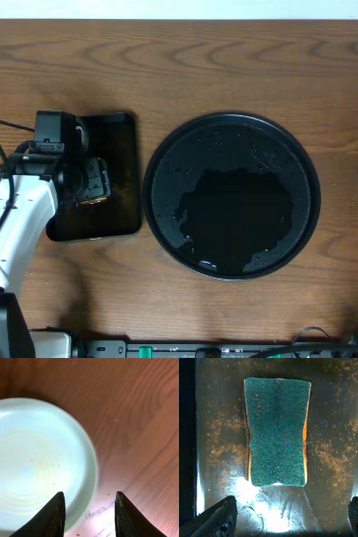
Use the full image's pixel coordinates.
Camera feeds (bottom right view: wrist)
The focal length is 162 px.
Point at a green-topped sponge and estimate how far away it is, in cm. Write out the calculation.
Position in the image: (277, 430)
Edges: (276, 483), (277, 378)
Size in the image = √((277 - 276)² + (483 - 378)²) = 105 px
Physical size ≈ 8.5 cm
Depth = focal length · physical size / size in the image = 162 · 8.5 / 105 = 13.1 cm
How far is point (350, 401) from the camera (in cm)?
16.1
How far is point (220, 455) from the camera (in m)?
0.155
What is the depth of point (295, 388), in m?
0.125
